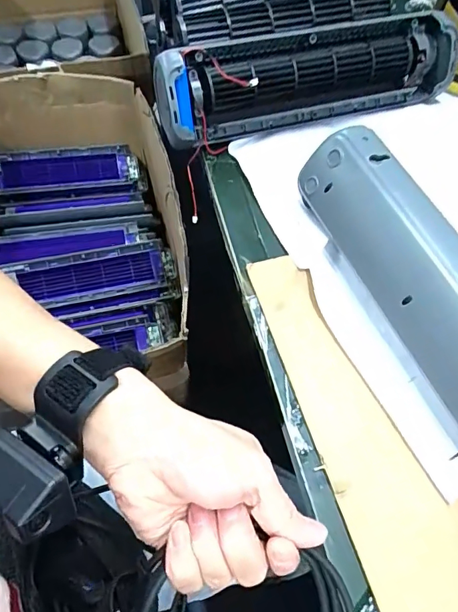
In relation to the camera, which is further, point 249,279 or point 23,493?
point 249,279

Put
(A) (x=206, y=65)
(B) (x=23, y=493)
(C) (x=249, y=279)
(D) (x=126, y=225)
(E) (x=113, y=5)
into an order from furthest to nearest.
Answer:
(E) (x=113, y=5), (D) (x=126, y=225), (A) (x=206, y=65), (C) (x=249, y=279), (B) (x=23, y=493)

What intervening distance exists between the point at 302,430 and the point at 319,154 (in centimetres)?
22.7

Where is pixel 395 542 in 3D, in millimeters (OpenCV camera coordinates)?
(108, 154, 291)

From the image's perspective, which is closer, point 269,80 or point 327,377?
point 327,377

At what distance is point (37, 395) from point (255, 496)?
12.6cm

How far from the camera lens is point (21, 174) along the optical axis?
0.850 metres

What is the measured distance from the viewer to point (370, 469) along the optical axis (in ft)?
1.027

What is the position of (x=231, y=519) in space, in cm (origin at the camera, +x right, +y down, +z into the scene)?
(0.1, 11.0, 23.0)

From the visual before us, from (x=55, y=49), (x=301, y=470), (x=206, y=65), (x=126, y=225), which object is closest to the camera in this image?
(x=301, y=470)

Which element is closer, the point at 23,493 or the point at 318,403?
the point at 23,493

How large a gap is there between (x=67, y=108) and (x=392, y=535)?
812 mm

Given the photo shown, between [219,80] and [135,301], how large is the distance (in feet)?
1.288

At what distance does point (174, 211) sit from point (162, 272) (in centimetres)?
12.9

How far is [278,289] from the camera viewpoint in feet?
1.235

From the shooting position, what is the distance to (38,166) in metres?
0.857

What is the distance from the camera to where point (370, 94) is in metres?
0.486

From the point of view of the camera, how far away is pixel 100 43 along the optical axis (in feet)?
3.391

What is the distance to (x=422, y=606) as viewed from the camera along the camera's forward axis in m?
0.272

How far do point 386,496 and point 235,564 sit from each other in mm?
130

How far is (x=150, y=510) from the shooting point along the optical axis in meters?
0.229

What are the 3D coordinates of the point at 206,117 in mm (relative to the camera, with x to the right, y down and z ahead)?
(-22, -186, 452)

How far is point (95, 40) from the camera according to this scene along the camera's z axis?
1.023m
